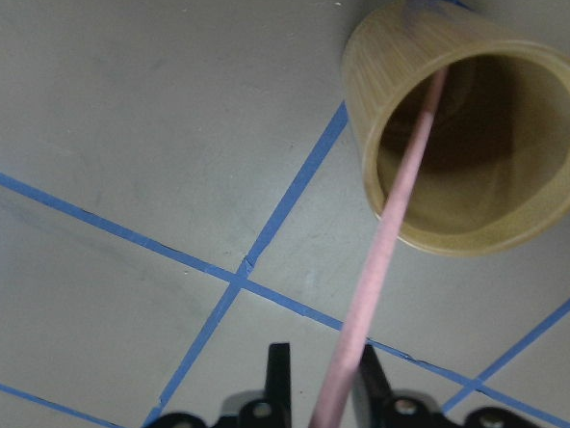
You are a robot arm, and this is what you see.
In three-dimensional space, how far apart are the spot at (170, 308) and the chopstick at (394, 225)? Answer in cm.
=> Roughly 26.1 centimeters.
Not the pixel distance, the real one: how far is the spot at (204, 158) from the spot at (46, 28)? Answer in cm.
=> About 11.8 centimeters apart.
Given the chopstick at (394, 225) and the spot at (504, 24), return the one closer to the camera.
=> It's the chopstick at (394, 225).
